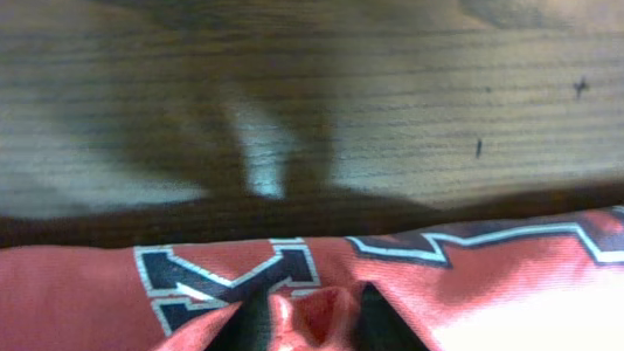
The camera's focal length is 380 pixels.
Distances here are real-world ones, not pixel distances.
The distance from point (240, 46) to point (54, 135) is 0.052 meters.
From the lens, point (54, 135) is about 0.095 meters away.
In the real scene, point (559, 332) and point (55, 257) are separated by 0.150 meters, point to point.
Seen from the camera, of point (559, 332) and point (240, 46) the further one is point (559, 332).
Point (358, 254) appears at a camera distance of 0.106 meters.
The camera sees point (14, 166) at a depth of 0.096 meters.
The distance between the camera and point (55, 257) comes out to 0.096 meters.
